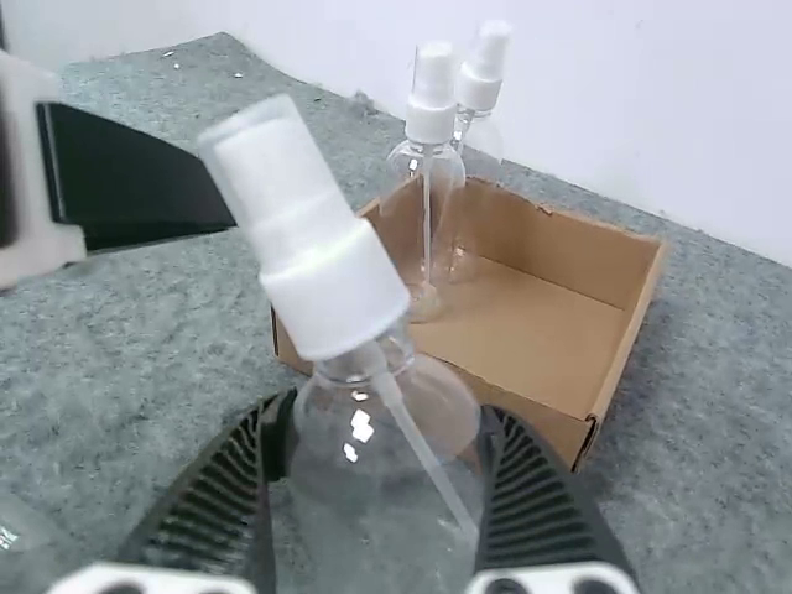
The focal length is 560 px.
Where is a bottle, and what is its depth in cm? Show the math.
Position in the image: (425, 160)
Opposite edges: (386, 175), (461, 186)
Apparent size = √((461 - 386)² + (186 - 175)²) = 76 px
Actual size ≈ 4.0 cm
Depth = focal length · actual size / apparent size = 560 · 4.0 / 76 = 29.5 cm
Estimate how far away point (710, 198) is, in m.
0.426
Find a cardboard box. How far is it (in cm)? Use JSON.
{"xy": [537, 334], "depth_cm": 33.0}
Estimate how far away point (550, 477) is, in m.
0.098
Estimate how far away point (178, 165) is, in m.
0.139
